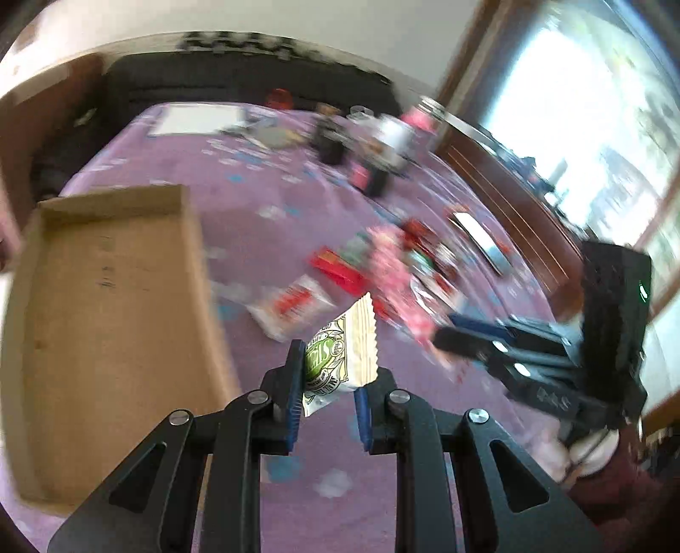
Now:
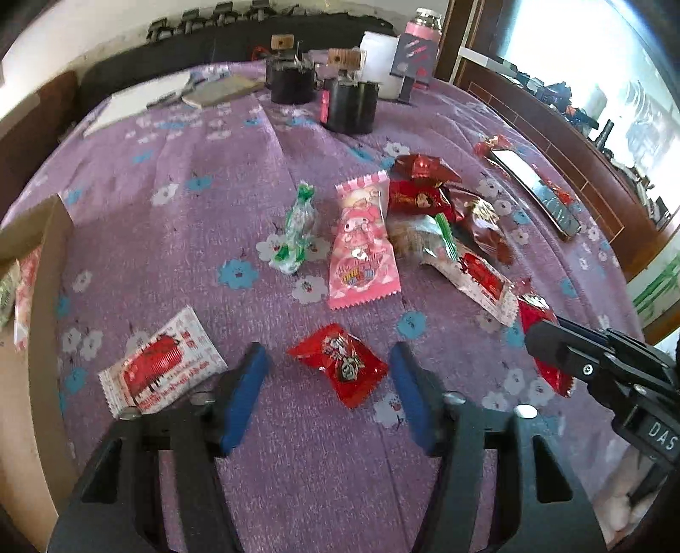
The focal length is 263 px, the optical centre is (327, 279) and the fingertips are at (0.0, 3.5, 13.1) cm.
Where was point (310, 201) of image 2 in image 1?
[360, 237]
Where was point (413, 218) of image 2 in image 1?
[409, 253]
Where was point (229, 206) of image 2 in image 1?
[316, 231]
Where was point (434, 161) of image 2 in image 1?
[420, 222]
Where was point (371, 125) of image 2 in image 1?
[383, 192]
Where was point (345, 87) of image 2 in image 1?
[376, 169]
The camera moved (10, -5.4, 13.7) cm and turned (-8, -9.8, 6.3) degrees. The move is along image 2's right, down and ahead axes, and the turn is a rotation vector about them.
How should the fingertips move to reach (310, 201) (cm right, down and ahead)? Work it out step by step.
Match in image 1: (360, 237)
Lens distortion: small
Without the rotation = (360, 237) rotated by (8, 9.8, -6.3) degrees = (402, 190)
Disparity in x = 402 - 310 = 92 px
Pixels from centre = 402 - 327 = 75 px
Depth = (focal length * move right - pixels from centre * move ahead) / disparity = (263 * 10 - 75 * 13.7) / 92 = (2630 - 1027.5) / 92 = 1602.5 / 92 = 17.4 cm
Right of the camera ~ -1.2 cm
Down from the camera ~ -5.3 cm
From the fingertips = (right, down, depth) - fingertips = (-1.2, -5.3, 17.4) - (0.0, 3.5, 13.1) = (-1.2, -8.8, 4.3) cm
Between the fingers? no
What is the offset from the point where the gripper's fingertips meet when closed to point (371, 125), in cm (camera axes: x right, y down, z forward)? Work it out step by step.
Match in image 1: (383, 192)
Lens distortion: large, but it mostly cancels out here
Without the rotation = (383, 192) rotated by (8, 9.8, -6.3) degrees = (424, 134)
Disparity in x = 424 - 371 = 53 px
Pixels from centre = 424 - 327 = 97 px
Depth = (focal length * move right - pixels from centre * move ahead) / disparity = (263 * 10 - 97 * 13.7) / 53 = (2630 - 1328.9) / 53 = 1301.1 / 53 = 24.5 cm
Right of the camera ~ 4.6 cm
Down from the camera ~ -16.5 cm
From the fingertips = (right, down, depth) - fingertips = (4.6, -16.5, 24.5) - (0.0, 3.5, 13.1) = (4.6, -20.0, 11.4) cm
Between the fingers? no
